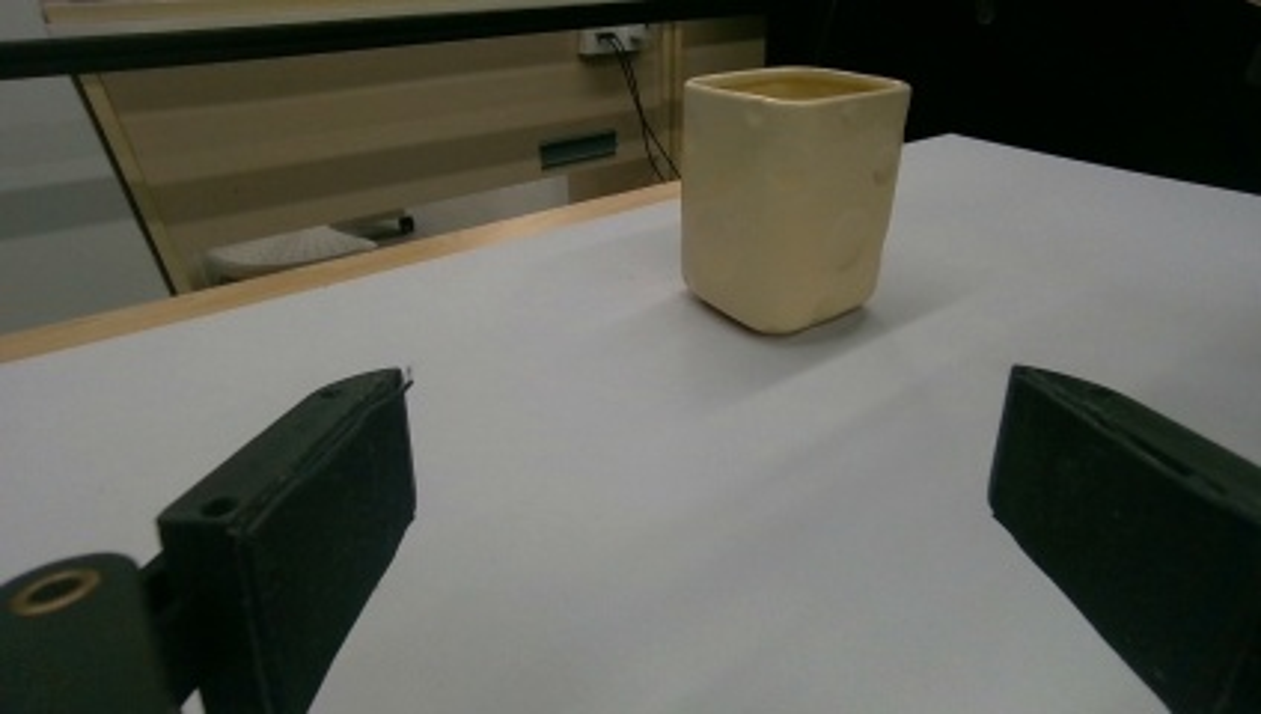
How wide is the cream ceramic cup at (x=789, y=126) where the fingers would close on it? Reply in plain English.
From the image, the width of the cream ceramic cup at (x=789, y=126) is estimated at 0.097 m.
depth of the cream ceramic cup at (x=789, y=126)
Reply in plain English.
From the viewpoint of this photo, the cream ceramic cup at (x=789, y=126) is 0.257 m away.
